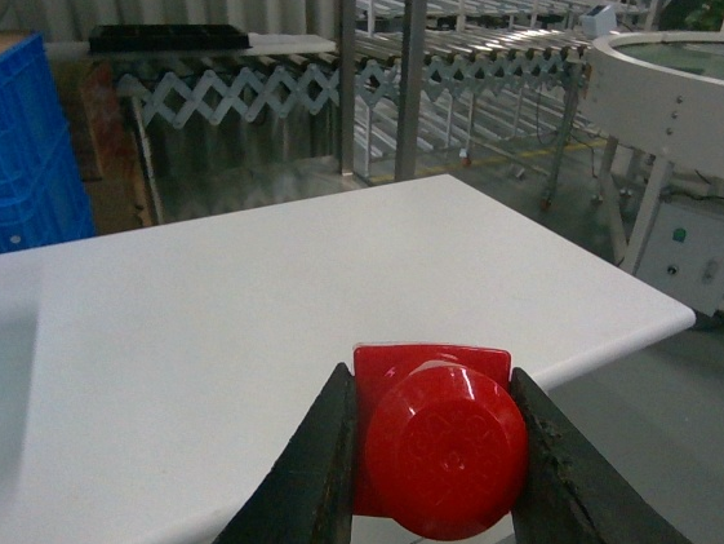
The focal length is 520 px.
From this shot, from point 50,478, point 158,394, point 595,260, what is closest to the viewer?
point 50,478

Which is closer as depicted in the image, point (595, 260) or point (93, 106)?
point (595, 260)

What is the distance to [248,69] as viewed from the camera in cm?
167.3

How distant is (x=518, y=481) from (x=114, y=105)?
4.706 ft

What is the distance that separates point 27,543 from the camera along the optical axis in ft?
1.149

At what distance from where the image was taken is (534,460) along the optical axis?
3.09 inches

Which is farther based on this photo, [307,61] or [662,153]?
[307,61]

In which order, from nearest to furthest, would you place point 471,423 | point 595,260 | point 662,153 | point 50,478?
point 471,423, point 50,478, point 595,260, point 662,153

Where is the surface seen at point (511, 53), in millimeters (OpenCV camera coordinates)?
(620, -908, 2126)

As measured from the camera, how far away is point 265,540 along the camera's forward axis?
0.202ft

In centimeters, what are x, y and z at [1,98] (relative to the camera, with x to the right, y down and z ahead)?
(-45.3, -21.8, 66.4)

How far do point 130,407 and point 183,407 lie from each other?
0.045 metres

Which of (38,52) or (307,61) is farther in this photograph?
(307,61)

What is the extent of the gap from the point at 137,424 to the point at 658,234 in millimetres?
1642

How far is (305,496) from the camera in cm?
6.8

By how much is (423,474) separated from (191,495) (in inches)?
14.01

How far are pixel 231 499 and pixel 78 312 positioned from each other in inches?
12.15

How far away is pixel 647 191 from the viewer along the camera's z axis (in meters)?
1.586

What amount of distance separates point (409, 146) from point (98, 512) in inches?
42.29

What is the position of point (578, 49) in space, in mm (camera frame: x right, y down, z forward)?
(977, -1004, 2297)

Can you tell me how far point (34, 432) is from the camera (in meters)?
0.427

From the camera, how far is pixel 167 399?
459 millimetres

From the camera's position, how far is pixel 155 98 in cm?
157.4
